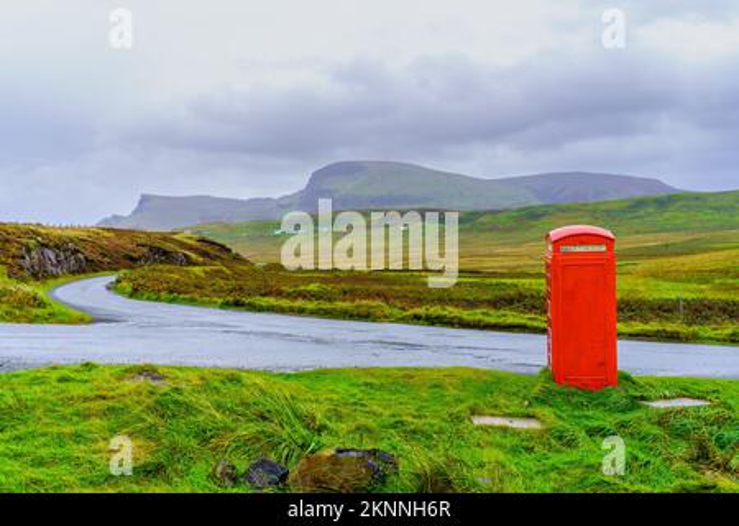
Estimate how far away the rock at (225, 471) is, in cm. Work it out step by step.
Edge pixels: (225, 460), (225, 486)
True span ≈ 26.0 cm
Span in the image = 486 − 460 = 26 px
Focal length ≈ 660 px
Depth = focal length × true span / span in the image = 660 × 26.0 / 26 = 660.0 cm
